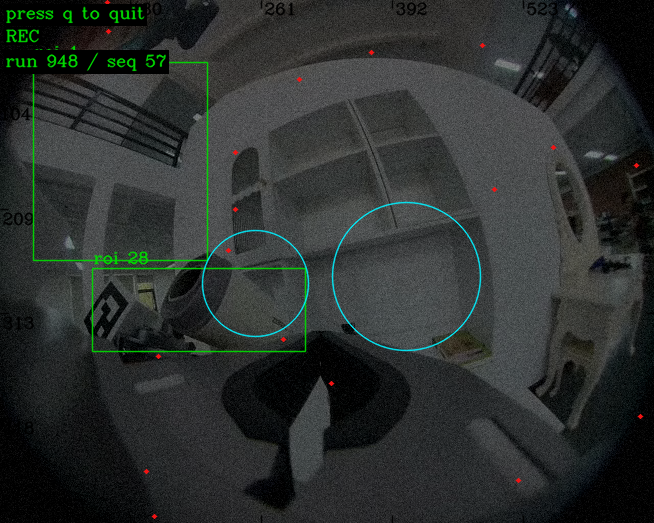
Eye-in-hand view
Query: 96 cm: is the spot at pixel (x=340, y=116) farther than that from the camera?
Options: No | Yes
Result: No
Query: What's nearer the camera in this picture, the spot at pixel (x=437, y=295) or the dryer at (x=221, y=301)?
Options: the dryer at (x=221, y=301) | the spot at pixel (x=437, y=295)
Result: the dryer at (x=221, y=301)
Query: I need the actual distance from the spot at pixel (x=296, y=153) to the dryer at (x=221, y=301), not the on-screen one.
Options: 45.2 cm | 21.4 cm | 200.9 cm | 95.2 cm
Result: 95.2 cm
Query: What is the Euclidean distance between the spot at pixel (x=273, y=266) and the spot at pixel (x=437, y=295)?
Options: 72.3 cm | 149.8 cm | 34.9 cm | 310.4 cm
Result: 72.3 cm
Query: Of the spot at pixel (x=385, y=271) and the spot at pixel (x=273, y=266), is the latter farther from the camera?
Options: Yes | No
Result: No
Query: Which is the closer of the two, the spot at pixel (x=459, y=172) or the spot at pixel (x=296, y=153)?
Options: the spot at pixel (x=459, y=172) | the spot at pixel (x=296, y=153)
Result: the spot at pixel (x=459, y=172)
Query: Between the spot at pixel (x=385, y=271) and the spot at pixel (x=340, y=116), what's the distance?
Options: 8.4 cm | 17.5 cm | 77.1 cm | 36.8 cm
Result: 77.1 cm
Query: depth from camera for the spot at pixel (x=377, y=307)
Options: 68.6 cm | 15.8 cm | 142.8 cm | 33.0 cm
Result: 68.6 cm
